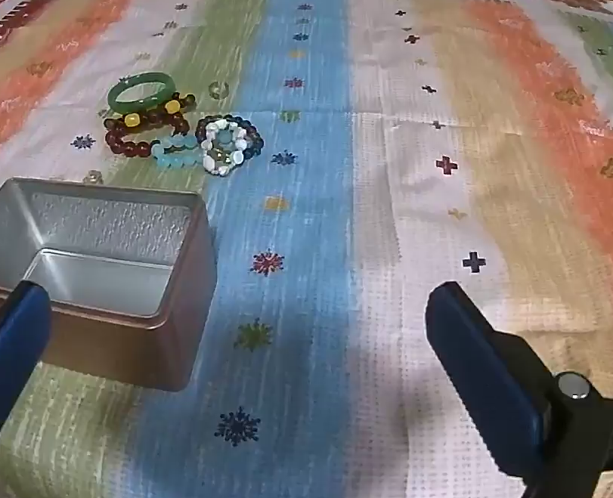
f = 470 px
- how far away is the bed at (393,427) from the open metal tin at (91,276)
Tell me briefly.
- 21.7 cm
- how far away is the surface at (555,75) from the striped cloth at (506,140)
Tell me briefly.
- 18.8 cm
- how far away is the surface at (231,149) from the surface at (95,173)
Tell me briefly.
- 12.1 cm
- how far away is the surface at (137,323) from the surface at (546,265)
Tell me briefly.
- 27.4 cm
- how far away is the surface at (53,268) from the surface at (583,95)
Tell me briefly.
- 58.4 cm
- From where the camera sits, does the surface at (137,323) lie nearer than the striped cloth at (506,140)? (yes/no)
- yes
- Give me the range from the camera to the bed at (393,427). Answer in a sentence.
- The bed at (393,427) sits about 23.6 cm away.
- What's the camera's distance to the surface at (95,173)? Answer in a sentence.
- I'd estimate 36.5 cm.
